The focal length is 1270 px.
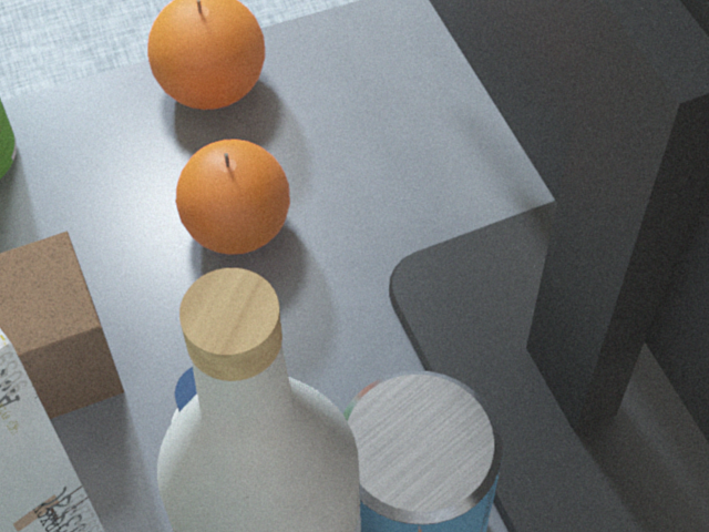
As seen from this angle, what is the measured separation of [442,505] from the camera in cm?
54.8

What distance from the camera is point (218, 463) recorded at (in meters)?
0.432

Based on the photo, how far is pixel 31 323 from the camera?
2.097 ft

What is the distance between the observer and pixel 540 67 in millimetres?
618

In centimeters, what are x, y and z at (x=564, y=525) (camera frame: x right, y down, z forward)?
(10.6, 13.1, 64.7)

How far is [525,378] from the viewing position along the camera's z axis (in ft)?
2.270

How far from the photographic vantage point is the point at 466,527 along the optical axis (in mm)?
569

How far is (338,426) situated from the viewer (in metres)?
0.470

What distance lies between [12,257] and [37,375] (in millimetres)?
63

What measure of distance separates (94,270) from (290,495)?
336mm

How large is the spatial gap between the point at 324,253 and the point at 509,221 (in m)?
0.110

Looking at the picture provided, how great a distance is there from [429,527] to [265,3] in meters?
1.221

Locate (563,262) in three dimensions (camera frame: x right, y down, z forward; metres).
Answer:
(0.098, -0.002, 0.604)

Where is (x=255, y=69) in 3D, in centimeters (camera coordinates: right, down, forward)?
(-6.1, -12.0, 77.7)

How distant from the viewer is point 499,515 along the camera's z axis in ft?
2.169

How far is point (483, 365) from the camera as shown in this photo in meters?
0.697
